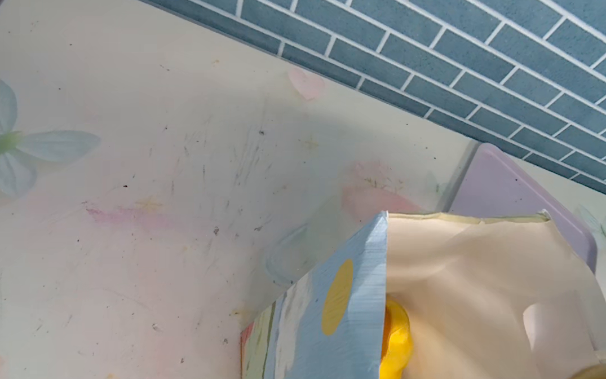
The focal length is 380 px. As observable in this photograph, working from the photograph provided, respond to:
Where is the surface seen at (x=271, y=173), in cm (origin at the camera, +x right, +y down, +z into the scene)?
(-3.2, -1.4, 46.4)

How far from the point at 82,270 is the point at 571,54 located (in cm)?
61.3

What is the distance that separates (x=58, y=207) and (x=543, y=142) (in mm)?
680

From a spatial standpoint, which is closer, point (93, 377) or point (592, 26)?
point (93, 377)

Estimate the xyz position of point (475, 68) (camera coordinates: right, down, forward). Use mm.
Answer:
(250, -162, 523)

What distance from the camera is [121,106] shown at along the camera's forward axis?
1.493 ft

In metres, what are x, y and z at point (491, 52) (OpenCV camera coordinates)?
(0.260, -0.176, 0.497)

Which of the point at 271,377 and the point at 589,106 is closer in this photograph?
the point at 271,377

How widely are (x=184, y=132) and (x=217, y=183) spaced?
6.6 cm

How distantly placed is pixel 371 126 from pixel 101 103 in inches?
12.31

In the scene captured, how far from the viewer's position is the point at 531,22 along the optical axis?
1.487 ft

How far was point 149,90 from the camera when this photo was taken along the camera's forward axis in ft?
1.56

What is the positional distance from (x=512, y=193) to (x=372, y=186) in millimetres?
255

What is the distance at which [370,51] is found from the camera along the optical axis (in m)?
0.54

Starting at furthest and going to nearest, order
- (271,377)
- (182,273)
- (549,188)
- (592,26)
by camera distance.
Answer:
(549,188) > (592,26) > (182,273) > (271,377)

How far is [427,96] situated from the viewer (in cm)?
57.9

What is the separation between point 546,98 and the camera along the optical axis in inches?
21.15

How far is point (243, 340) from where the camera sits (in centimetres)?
34.7

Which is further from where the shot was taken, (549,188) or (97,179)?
(549,188)

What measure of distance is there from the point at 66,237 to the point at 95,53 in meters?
0.20

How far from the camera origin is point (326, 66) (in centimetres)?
57.0

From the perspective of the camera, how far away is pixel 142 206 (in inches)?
16.01

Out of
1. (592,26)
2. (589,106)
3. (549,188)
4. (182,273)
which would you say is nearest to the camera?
(182,273)
